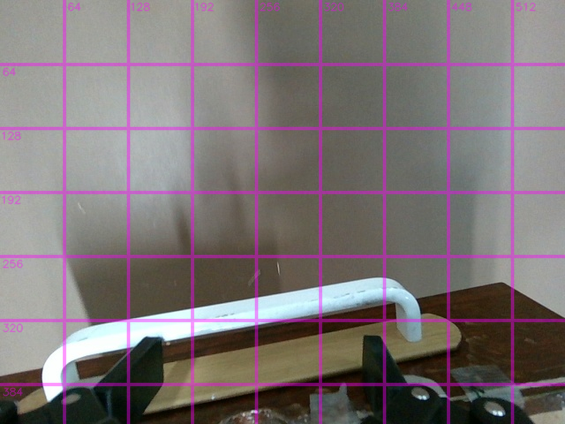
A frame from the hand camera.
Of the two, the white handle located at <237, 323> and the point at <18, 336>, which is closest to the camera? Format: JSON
{"answer": "white handle located at <237, 323>"}
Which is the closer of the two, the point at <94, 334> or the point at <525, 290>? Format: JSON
{"answer": "point at <94, 334>"}
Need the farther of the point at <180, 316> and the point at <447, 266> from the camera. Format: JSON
{"answer": "point at <447, 266>"}
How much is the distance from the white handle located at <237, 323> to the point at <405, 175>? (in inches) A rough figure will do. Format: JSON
{"answer_in": 8}
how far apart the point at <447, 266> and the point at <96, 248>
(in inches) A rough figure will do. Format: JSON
{"answer_in": 12}
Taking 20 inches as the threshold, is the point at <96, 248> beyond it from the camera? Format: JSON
{"answer": false}
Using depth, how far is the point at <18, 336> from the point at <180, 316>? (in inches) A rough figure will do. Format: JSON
{"answer_in": 9}
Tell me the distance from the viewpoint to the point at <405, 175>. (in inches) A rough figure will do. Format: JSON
{"answer_in": 12}
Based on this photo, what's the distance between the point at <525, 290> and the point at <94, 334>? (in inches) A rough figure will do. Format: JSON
{"answer_in": 15}
